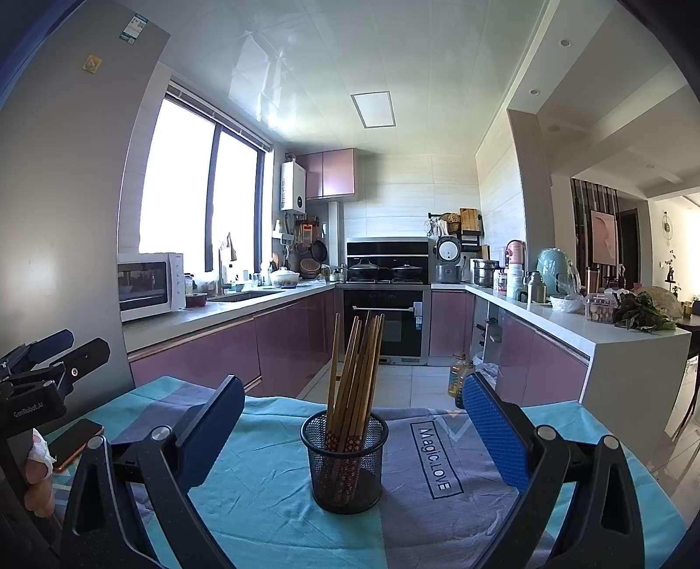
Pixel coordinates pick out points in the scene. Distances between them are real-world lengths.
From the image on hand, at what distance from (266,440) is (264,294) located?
64.12 inches

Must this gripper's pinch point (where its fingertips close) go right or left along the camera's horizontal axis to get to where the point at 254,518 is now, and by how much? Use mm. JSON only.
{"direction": "left", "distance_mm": 104}

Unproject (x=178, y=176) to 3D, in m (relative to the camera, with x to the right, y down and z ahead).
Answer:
(-1.192, -0.873, 1.412)

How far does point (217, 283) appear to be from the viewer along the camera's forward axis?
163.2 centimetres

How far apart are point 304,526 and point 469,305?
2423 millimetres

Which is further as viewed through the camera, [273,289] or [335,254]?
[335,254]

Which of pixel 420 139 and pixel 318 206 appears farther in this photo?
pixel 318 206

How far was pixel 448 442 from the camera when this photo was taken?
338 millimetres

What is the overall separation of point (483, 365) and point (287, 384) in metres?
1.335

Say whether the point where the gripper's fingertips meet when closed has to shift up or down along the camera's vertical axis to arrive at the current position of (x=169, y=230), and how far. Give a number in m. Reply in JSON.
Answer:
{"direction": "up", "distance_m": 0.514}

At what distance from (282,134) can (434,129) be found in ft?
5.027

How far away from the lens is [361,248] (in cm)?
299.7

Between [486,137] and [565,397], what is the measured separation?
2604 mm

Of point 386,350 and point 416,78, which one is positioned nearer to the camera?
point 416,78

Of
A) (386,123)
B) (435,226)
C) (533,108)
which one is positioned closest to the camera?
(533,108)

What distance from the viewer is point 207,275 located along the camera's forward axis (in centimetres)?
158.3

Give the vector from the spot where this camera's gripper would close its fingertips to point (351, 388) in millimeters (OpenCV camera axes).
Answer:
(-2, 59, 161)

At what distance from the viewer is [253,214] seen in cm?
249.7

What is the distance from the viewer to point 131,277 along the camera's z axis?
71.7cm

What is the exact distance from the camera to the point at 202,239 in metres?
1.753

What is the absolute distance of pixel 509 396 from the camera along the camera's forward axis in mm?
1117

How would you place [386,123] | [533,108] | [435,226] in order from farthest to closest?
[435,226] > [386,123] > [533,108]

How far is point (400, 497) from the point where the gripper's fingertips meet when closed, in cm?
22.2

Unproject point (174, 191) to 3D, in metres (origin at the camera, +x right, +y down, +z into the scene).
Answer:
(-1.194, -0.753, 1.400)

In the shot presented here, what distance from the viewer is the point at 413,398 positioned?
1954 millimetres

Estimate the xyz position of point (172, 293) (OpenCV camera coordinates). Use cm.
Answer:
(-72.8, -4.1, 91.1)

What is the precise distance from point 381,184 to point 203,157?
79.15 inches
